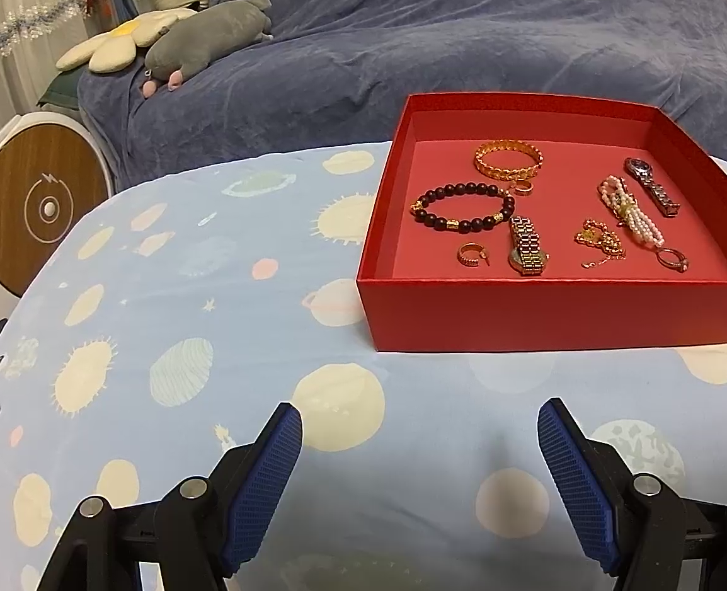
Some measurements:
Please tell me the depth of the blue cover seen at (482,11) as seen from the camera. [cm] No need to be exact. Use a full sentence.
The estimated depth of the blue cover seen at (482,11) from the camera is 82 centimeters.

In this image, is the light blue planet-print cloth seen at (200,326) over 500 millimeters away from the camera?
no

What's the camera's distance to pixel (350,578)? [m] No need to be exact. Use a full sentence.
Along the camera's viewing axis, pixel (350,578) is 0.12 meters out.

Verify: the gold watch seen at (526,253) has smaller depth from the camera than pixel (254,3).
yes

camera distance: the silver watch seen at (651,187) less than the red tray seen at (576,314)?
no

